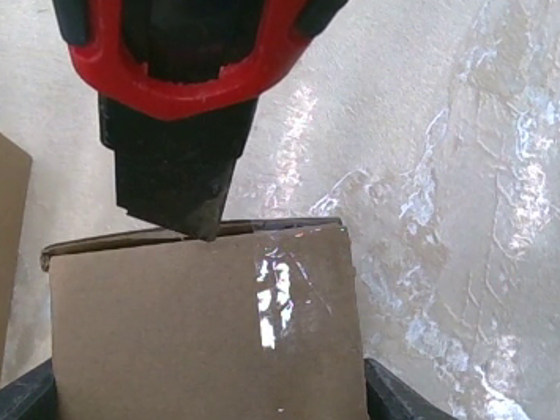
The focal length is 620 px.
**Question:** Pixel (x=186, y=302) is how far from pixel (x=404, y=264)?
A: 220 millimeters
B: 68 millimeters
C: 122 millimeters
D: 38 millimeters
**Answer:** C

**Question:** Say the depth of pixel (x=197, y=0).
A: 68 millimeters
B: 44 millimeters
**Answer:** A

**Question:** Is the distance from the camera to pixel (x=220, y=78) smaller than the distance from the camera to pixel (x=62, y=373)?
A: Yes
B: No
**Answer:** A

**Question:** Which is nearer in depth, pixel (x=186, y=302) or pixel (x=404, y=264)?
A: pixel (x=404, y=264)
B: pixel (x=186, y=302)
**Answer:** B

**Question:** Checking: how far is pixel (x=89, y=392) from my camera right now?
A: 110 millimeters
B: 397 millimeters
C: 209 millimeters
**Answer:** A

**Question:** What's the camera's distance to pixel (x=395, y=409)?
A: 159 millimeters
B: 111 millimeters
**Answer:** B

**Question:** Say how far pixel (x=62, y=373) is from pixel (x=220, y=78).
A: 149 millimeters
B: 68 millimeters
C: 326 millimeters
**Answer:** B

